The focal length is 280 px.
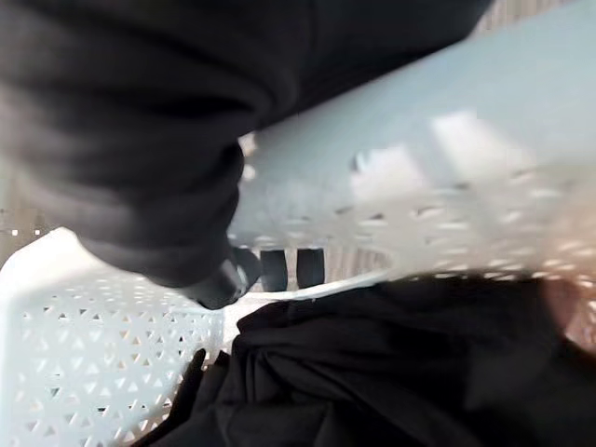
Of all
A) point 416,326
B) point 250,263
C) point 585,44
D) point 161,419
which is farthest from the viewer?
point 161,419

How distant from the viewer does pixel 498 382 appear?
0.14 metres

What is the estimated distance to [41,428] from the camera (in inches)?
6.10

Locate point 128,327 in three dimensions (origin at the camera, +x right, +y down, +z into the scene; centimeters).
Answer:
(-11.4, 6.3, 19.6)

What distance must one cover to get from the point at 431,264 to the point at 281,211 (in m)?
0.07

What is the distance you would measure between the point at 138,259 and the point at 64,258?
0.09m

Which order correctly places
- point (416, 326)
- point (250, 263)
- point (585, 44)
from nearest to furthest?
point (585, 44) → point (250, 263) → point (416, 326)

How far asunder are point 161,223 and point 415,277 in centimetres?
12.0

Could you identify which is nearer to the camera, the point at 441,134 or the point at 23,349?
the point at 441,134

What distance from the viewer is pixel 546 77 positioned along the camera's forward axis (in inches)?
1.87

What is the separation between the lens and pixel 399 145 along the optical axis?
60 mm

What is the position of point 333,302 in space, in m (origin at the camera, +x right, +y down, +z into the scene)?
(0.026, 0.040, 0.173)

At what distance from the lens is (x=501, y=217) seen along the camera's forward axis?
0.242 ft

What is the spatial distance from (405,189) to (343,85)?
2.6cm

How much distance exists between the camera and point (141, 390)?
199mm

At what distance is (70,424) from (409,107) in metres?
0.23

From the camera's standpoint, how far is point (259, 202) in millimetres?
85

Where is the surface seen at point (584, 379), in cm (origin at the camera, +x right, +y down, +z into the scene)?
(13.8, 6.7, 12.9)

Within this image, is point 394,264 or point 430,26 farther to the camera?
point 394,264

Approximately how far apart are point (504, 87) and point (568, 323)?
143mm

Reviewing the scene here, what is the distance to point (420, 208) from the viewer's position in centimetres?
7.0

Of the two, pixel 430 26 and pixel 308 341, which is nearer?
pixel 430 26

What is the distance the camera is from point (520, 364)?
0.448ft
